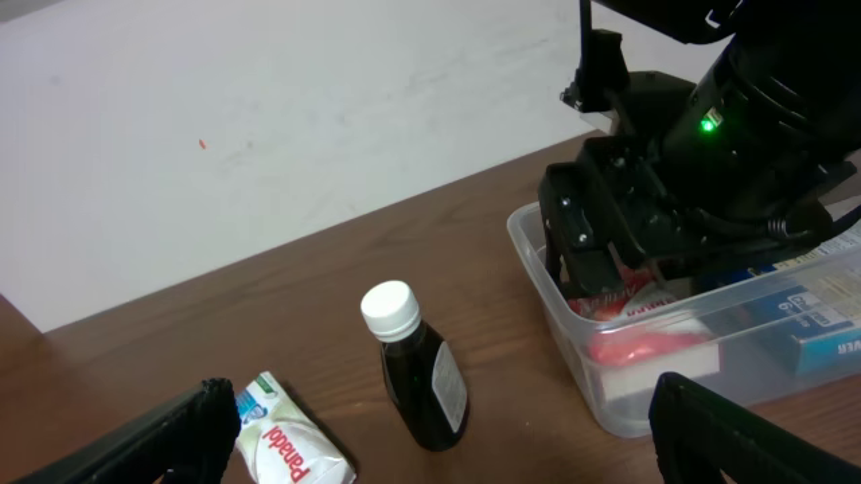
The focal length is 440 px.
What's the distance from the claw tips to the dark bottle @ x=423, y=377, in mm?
Distance is 161 mm.

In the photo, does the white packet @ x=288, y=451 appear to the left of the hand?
yes

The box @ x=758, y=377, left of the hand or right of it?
It's right for the box @ x=758, y=377.

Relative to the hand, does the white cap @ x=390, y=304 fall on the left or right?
Left.

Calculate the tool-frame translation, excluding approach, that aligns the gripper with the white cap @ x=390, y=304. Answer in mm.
Move 23 mm left and 62 mm down.

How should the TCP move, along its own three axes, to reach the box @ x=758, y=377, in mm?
It's 171 mm right, 91 mm down and 103 mm forward.

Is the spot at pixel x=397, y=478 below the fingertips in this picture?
Yes.

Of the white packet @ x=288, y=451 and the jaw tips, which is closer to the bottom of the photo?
The white packet @ x=288, y=451 is closer to the bottom edge than the jaw tips.

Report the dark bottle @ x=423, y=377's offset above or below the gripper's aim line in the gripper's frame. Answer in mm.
You'd move 107 mm down.

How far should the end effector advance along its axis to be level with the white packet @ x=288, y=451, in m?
0.118 m from the fingertips.

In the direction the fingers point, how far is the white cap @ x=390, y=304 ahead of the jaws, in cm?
12.7 cm more.

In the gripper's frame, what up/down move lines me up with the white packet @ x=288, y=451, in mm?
It's 168 mm down.

